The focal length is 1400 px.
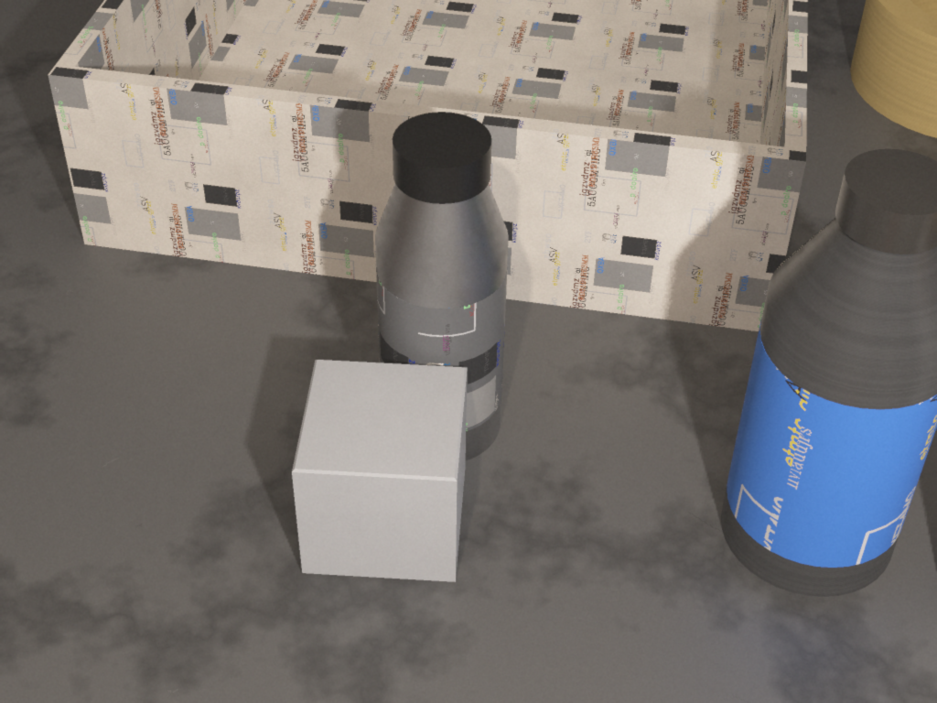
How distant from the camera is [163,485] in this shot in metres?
0.480

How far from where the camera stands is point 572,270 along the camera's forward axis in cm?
53.9

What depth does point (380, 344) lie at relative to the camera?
47.2cm

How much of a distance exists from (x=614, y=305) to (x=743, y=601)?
143 mm

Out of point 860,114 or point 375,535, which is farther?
point 860,114

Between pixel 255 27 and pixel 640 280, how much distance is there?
27.3 centimetres

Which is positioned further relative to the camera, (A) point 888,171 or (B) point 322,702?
(B) point 322,702

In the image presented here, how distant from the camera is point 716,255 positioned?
522 millimetres

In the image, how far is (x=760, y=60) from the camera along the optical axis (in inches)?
26.95

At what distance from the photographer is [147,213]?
559 millimetres

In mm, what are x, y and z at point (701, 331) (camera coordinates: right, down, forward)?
(90, -8, 543)

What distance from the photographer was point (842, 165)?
62.6cm

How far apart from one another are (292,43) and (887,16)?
11.06 inches

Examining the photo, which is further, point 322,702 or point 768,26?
point 768,26

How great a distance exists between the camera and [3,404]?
1.666 feet

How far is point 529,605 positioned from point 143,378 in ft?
0.566

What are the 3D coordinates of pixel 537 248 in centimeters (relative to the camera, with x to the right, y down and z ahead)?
(2.6, -3.9, 53.5)
